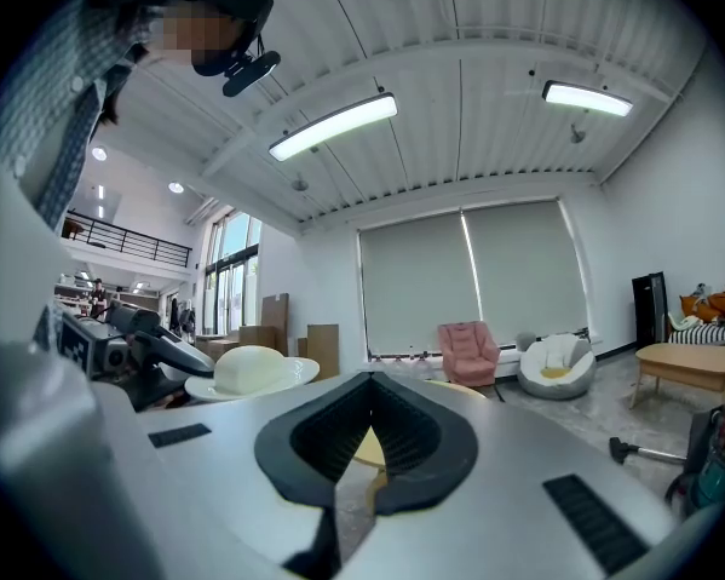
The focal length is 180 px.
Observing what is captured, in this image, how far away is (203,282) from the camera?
326.5cm

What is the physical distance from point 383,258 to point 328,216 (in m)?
0.99

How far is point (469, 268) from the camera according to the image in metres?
1.95

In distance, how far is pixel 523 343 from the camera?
4.850 feet

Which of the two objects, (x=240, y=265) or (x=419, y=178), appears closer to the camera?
(x=419, y=178)

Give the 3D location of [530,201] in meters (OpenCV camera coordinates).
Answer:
(2.104, -1.122, 1.653)

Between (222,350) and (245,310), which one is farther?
(245,310)

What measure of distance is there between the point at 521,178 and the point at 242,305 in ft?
14.84

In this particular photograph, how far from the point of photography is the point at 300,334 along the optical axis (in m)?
2.46

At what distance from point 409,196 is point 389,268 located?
959 millimetres

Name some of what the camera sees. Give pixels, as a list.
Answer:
- food (254, 368)
- plate (287, 371)

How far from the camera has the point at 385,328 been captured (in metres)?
2.19

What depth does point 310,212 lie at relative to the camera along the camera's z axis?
97.97 inches

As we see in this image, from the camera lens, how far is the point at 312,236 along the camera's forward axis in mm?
2523

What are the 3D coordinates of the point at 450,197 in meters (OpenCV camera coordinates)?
(1.076, -1.136, 1.969)

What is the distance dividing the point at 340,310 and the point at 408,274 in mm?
974

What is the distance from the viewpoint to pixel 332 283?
7.925ft
